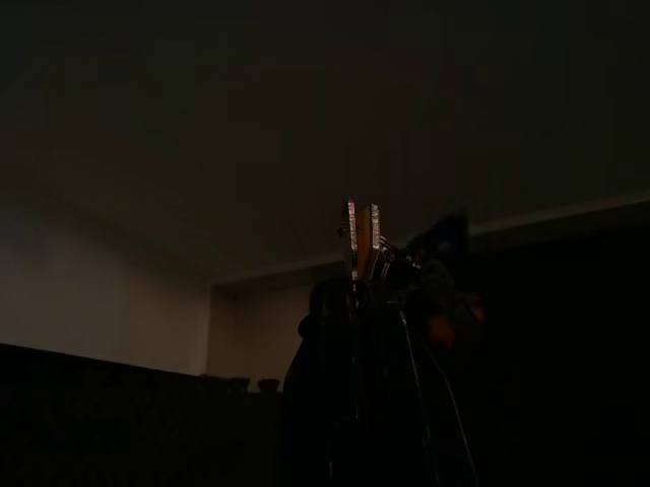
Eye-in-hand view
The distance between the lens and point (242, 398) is 748 millimeters.
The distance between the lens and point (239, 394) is 750 millimeters.
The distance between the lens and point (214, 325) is 890 millimeters.
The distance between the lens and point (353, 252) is 123 millimeters.
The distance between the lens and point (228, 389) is 744 millimeters.
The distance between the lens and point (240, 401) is 748 millimeters.
